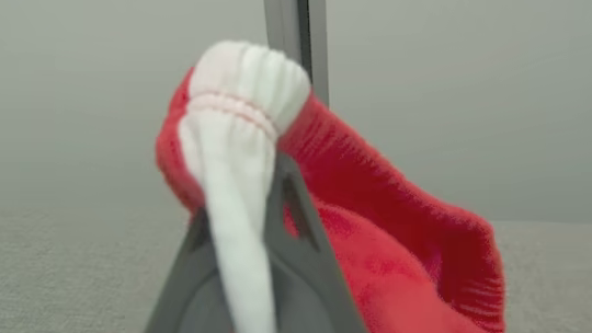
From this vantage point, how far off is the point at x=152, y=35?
Approximately 24.2 in.
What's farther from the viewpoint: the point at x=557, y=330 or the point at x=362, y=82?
I think the point at x=362, y=82.
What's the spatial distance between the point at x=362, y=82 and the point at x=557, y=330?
Looks like 14.9 in.
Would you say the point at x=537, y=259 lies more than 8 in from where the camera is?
Yes
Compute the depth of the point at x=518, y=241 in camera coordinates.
It's 13.8 in away.
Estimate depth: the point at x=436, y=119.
Somewhere near 24.3 in.
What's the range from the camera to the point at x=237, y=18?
I'd say 23.2 in.
